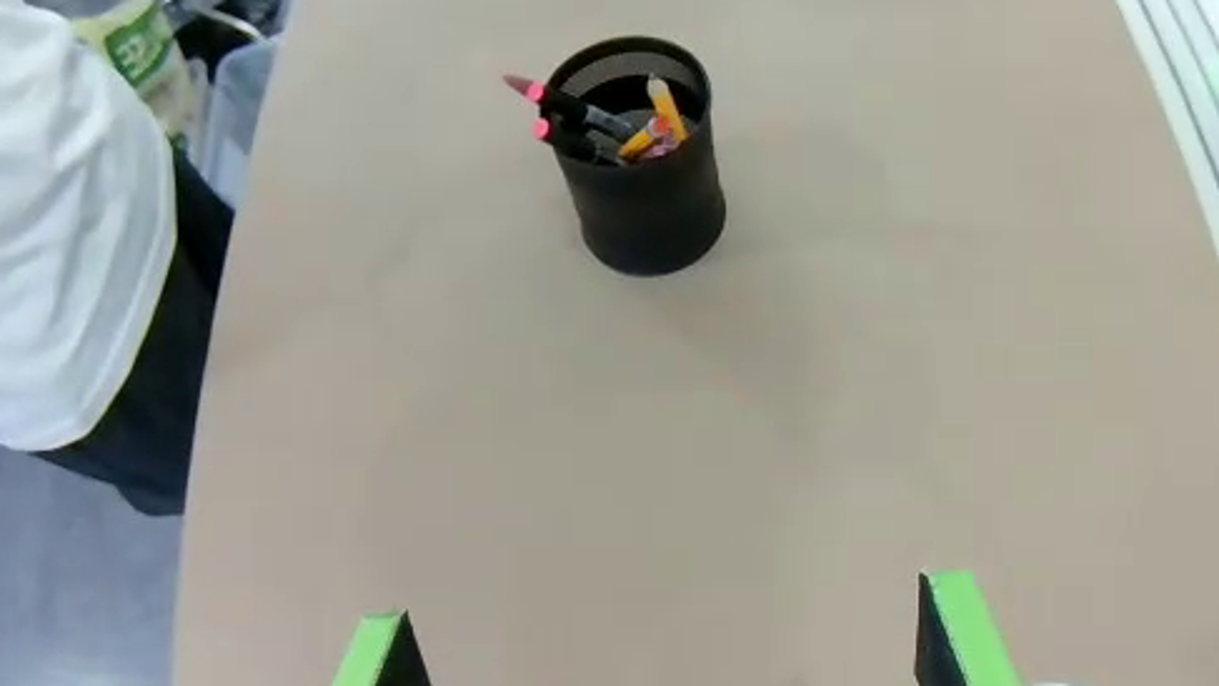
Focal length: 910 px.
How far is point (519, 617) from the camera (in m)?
0.428
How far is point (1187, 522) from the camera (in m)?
0.396
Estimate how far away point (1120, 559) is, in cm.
39.5
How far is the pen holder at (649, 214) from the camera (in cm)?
48.0
